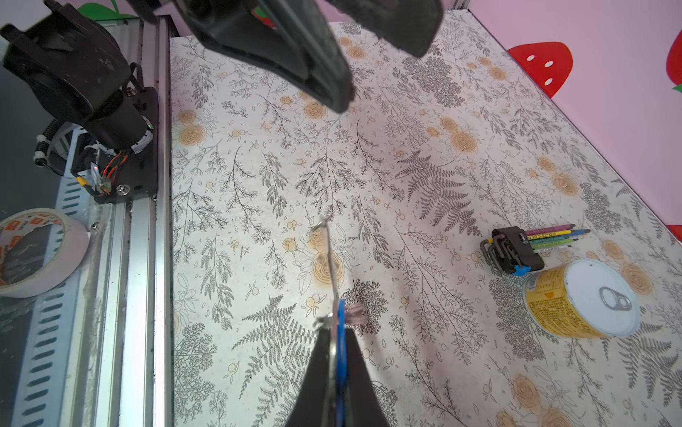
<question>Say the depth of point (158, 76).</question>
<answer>Approximately 42.4 cm.</answer>
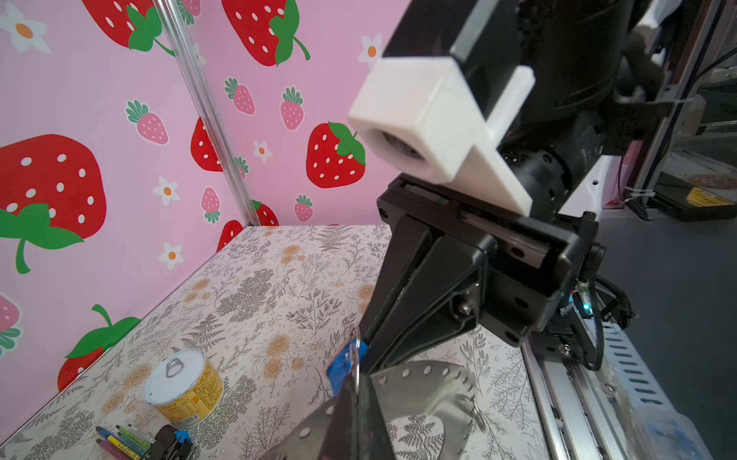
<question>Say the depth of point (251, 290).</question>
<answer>Approximately 56.3 cm.</answer>
